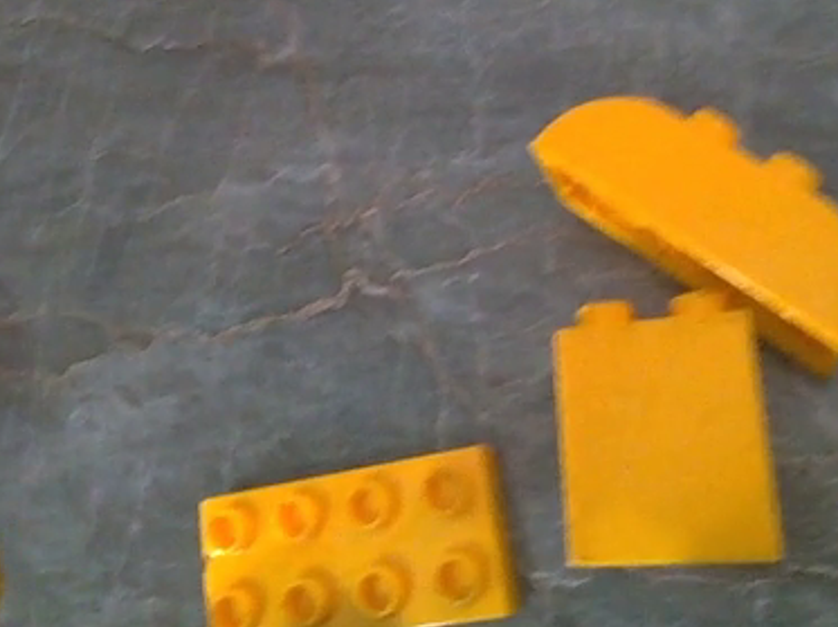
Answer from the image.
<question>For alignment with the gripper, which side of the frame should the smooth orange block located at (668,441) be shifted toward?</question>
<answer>left</answer>
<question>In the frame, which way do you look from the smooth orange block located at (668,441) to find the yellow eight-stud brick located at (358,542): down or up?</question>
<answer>down</answer>
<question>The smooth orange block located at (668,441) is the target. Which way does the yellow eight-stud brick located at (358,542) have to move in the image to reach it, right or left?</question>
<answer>right</answer>
